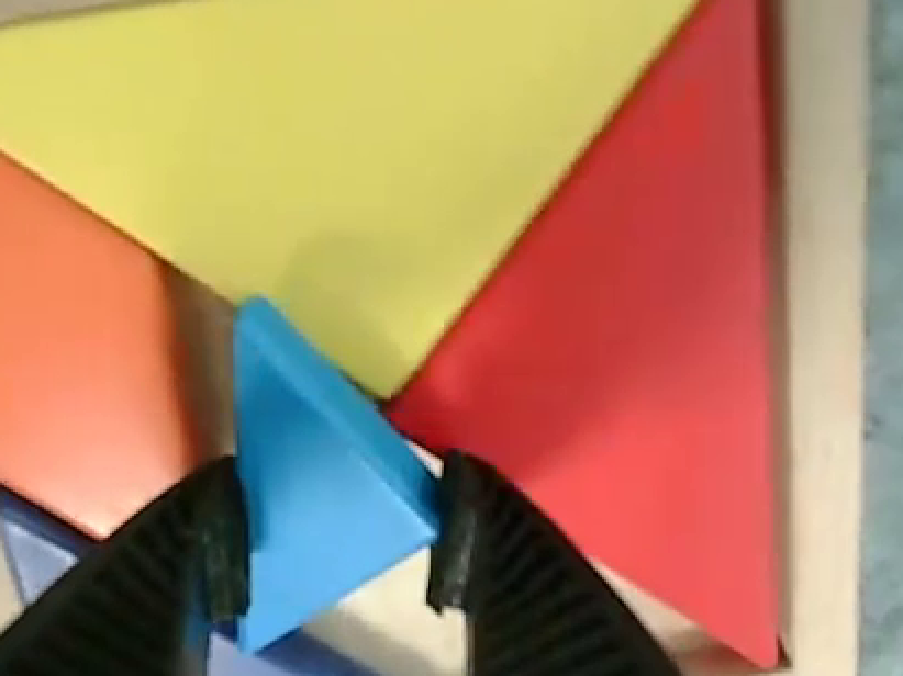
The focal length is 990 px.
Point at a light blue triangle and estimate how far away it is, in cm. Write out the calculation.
Position in the image: (315, 492)
Edges: (239, 477), (434, 478)
Span in pixels = sqrt((434 - 239)**2 + (478 - 477)**2) = 195 px
Physical span ~ 2.3 cm
Depth = focal length * physical span / span in pixels = 990 * 2.3 / 195 = 11.7 cm
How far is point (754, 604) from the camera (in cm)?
13.7
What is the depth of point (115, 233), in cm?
11.3
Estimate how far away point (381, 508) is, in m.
0.11
